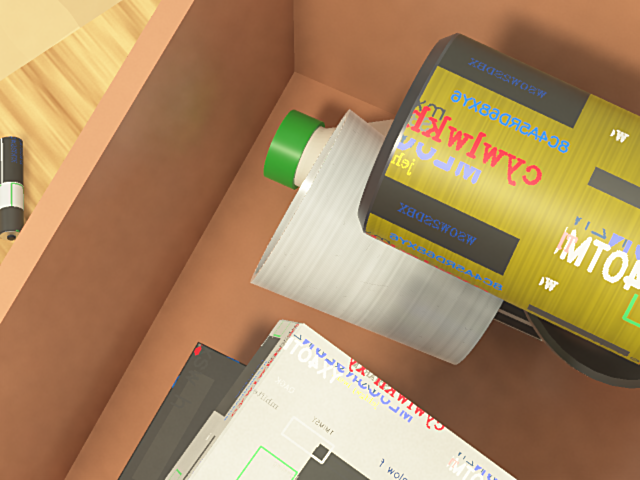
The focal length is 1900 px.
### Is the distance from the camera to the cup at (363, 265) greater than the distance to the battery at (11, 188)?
no

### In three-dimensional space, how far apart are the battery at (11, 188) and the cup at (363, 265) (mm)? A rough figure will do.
188

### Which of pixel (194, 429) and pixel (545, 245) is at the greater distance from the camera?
pixel (194, 429)

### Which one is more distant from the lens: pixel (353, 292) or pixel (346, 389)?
pixel (353, 292)

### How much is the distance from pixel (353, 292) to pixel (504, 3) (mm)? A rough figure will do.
121

